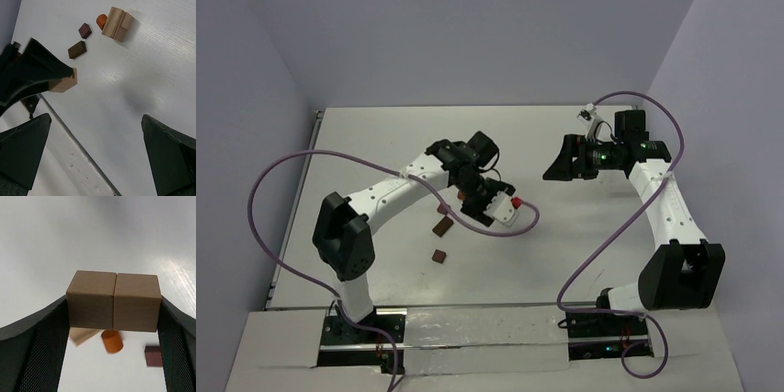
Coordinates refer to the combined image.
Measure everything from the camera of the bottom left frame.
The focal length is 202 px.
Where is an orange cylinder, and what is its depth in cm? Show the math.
Location: (112, 340)
Opposite edges: (103, 344), (122, 337)
Apparent size = √((122 - 103)² + (344 - 337)²) = 20 px
Physical size ≈ 3.1 cm
Depth = focal length · physical size / apparent size = 202 · 3.1 / 20 = 31.3 cm
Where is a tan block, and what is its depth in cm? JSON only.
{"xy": [81, 336], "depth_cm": 28.8}
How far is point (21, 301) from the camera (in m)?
0.354
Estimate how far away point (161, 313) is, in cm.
12.2
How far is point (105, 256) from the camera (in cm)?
28.5
